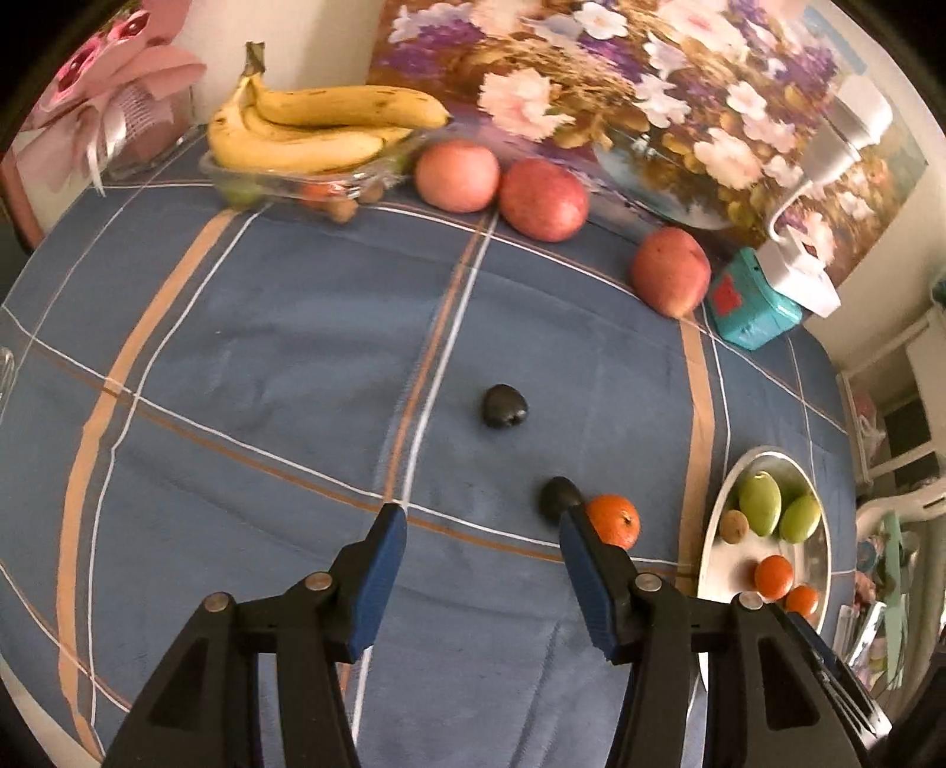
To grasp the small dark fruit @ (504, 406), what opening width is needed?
2.6 centimetres.

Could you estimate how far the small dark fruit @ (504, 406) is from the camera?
20.1 centimetres.

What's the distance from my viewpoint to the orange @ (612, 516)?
18.2 centimetres.

